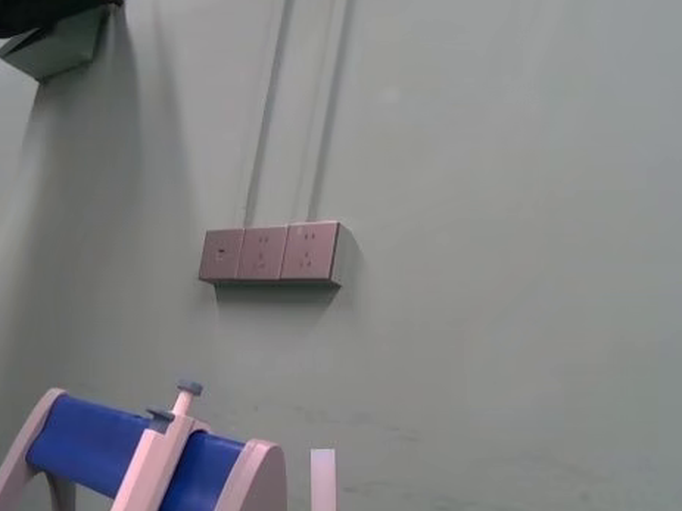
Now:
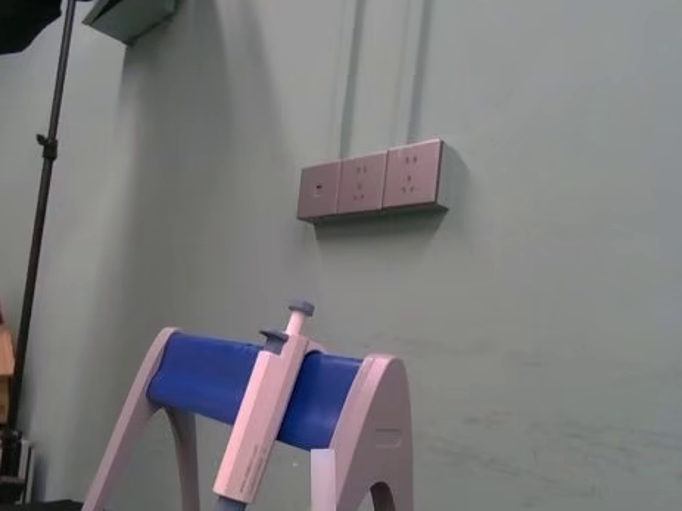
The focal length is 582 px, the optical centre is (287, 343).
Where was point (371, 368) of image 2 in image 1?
[252, 454]
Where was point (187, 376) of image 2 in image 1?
[71, 442]
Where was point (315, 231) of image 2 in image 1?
[216, 293]
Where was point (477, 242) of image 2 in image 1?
[365, 319]
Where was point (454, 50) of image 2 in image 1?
[354, 142]
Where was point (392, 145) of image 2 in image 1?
[293, 220]
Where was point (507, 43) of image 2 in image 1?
[400, 143]
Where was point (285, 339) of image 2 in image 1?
[170, 419]
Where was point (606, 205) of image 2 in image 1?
[477, 299]
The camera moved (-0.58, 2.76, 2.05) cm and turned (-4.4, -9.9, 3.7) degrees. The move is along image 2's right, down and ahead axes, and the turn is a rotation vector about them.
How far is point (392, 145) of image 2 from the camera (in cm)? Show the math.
In image 1: (293, 220)
Lens distortion: small
With the camera's turn undone = (293, 220) rotated by (4.4, 9.9, -3.7) degrees = (386, 167)
Shift in y = 167 − 145 = 22 px
Pixels from centre = 167 − 343 = -176 px
Depth = (focal length × move down − pixels from centre × move ahead) / shift = (582 × 2.76 − (-176) × 2.05) / 22 = (1606.32 − (-360.8)) / 22 = 1967.12 / 22 = 89.4 cm
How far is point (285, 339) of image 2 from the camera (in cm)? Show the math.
In image 1: (170, 419)
Lens distortion: small
With the camera's turn undone = (170, 419) rotated by (4.4, 9.9, -3.7) degrees = (276, 377)
Shift in y = 377 − 339 = 38 px
Pixels from centre = 377 − 343 = 34 px
Depth = (focal length × move down − pixels from centre × move ahead) / shift = (582 × 2.76 − 34 × 2.05) / 38 = (1606.32 − 69.7) / 38 = 1536.62 / 38 = 40.4 cm
